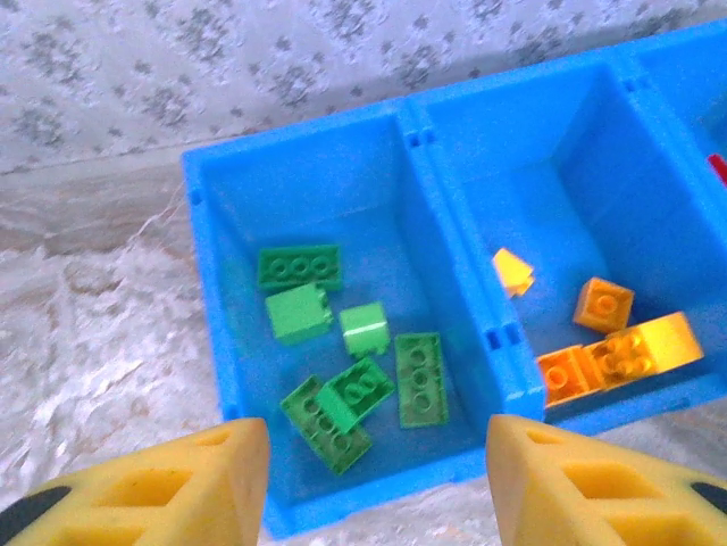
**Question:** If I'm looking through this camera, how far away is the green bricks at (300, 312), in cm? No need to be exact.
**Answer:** 33 centimetres.

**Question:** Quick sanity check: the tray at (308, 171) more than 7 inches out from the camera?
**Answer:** Yes.

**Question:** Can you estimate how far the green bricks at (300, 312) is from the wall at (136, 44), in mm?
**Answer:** 244 millimetres.

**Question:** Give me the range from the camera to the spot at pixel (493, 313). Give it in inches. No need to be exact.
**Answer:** 10 inches.

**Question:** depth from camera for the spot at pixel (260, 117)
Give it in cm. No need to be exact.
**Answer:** 43 centimetres.

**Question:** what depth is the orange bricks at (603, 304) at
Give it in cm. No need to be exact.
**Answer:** 34 centimetres.

